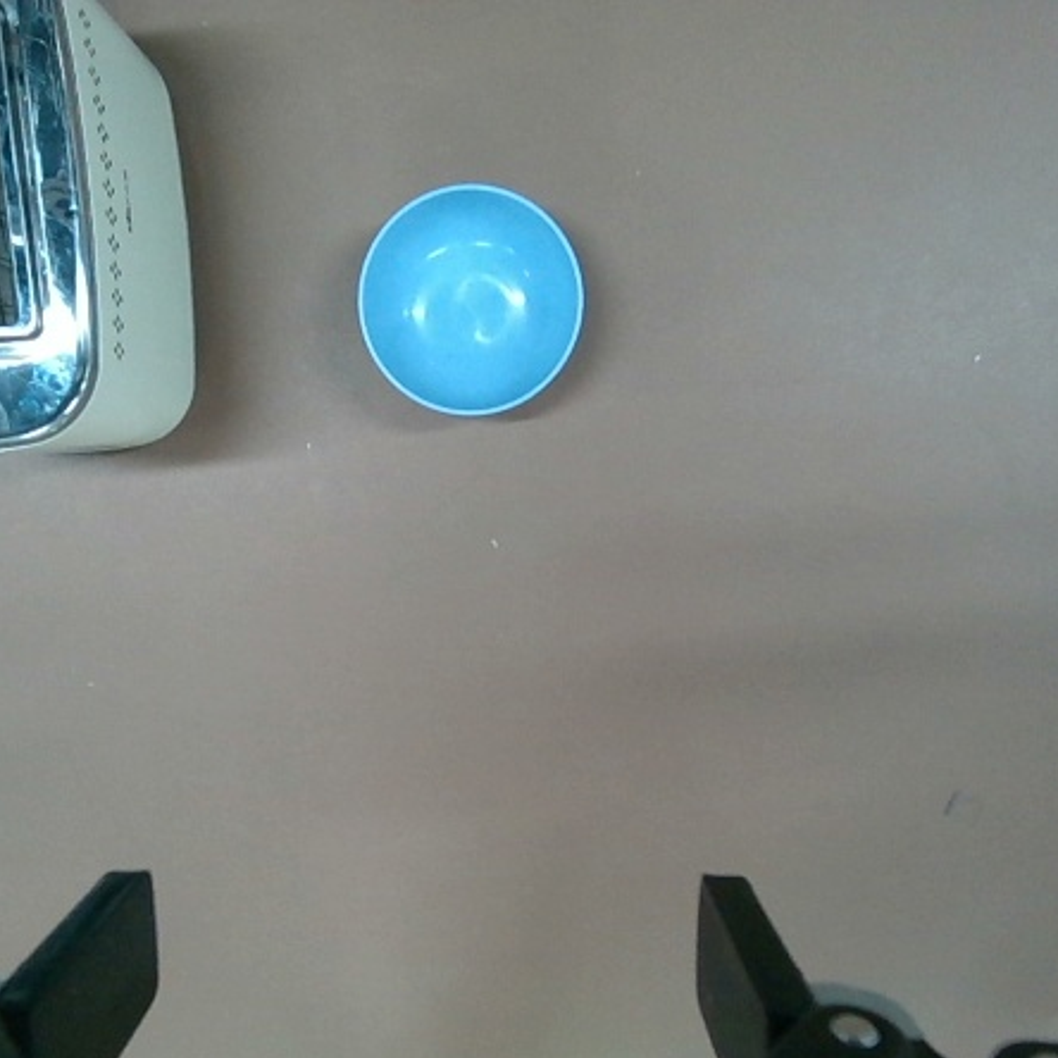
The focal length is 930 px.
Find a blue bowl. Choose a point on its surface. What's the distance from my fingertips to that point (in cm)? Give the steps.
Where the fingertips would meet: pixel (426, 931), depth ≈ 16.4 cm
Blue bowl: pixel (468, 275), depth ≈ 58.5 cm
Forward = object depth − fingertip depth = 58.5 − 16.4 = 42.1 cm
Right of the fingertips ≈ 0.0 cm
Down from the fingertips ≈ -25.7 cm
Distance = √(forward² + right² + down²) = √(42.1² + 0.0² + (-25.7)²) = 49.3 cm
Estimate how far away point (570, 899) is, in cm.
66.1
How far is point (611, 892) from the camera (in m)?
0.660
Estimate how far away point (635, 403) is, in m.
0.612
